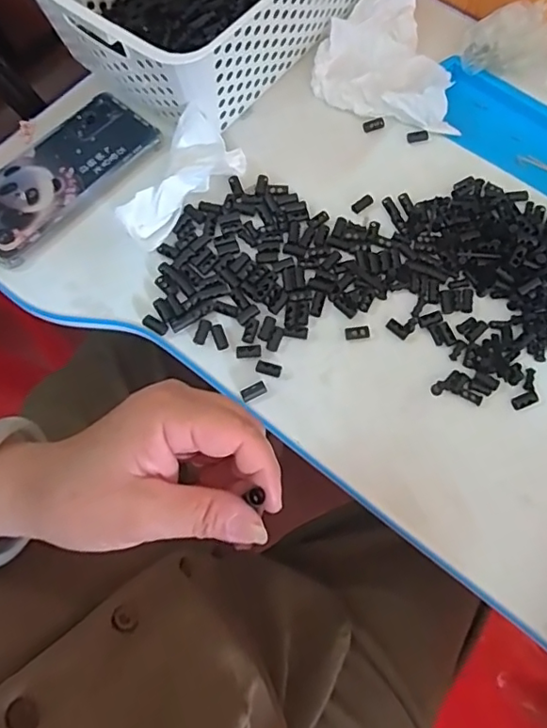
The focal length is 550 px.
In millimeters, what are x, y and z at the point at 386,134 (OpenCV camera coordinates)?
(104, -212, 469)

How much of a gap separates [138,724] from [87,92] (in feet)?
1.535

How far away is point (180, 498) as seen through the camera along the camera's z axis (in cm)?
26.5

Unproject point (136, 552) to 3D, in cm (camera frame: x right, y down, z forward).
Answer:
(-8.0, 11.0, 37.8)

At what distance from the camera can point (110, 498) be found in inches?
10.24

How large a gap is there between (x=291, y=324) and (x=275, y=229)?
8.4 cm

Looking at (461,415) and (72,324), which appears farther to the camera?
(72,324)

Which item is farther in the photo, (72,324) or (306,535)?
(306,535)

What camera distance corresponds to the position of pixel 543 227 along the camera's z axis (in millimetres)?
421

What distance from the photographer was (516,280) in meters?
0.406

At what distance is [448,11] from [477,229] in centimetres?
27.1

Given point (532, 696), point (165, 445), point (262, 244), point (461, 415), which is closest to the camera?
point (165, 445)

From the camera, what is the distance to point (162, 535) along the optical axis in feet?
0.881

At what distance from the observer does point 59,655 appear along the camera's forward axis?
293mm

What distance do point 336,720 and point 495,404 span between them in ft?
0.797

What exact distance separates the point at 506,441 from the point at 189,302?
25.4 centimetres

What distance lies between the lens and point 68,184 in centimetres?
46.1

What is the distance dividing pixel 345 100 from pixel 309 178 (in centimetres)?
8.9

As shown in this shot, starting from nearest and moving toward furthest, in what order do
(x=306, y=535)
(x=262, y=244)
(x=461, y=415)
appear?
1. (x=461, y=415)
2. (x=262, y=244)
3. (x=306, y=535)

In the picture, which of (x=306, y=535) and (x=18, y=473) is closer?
(x=18, y=473)

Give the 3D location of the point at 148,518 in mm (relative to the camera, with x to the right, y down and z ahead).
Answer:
(-51, 63, 263)

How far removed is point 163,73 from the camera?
0.394m

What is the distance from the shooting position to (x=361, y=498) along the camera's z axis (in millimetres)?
392
